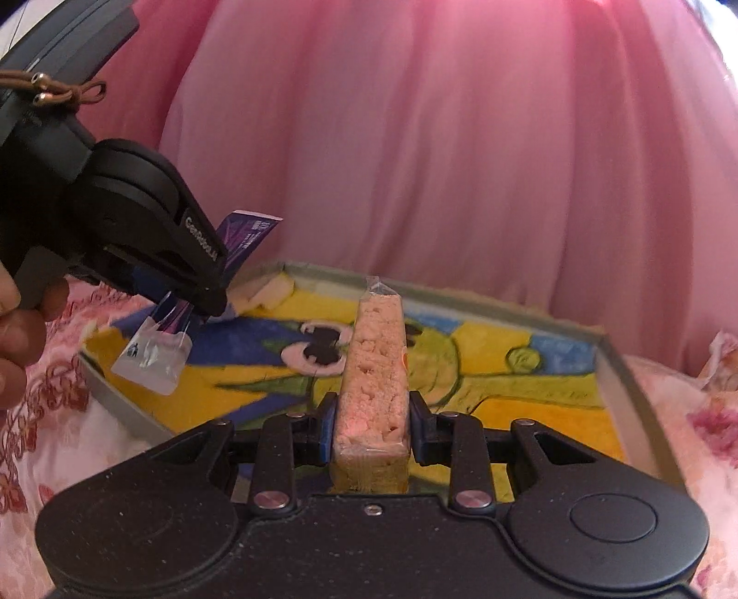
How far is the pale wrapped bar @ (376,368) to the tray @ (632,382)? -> 21.2cm
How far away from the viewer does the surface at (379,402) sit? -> 11.7cm
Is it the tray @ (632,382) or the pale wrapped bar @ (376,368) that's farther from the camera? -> the tray
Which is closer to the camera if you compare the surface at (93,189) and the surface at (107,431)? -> the surface at (93,189)
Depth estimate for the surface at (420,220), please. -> 43.3cm
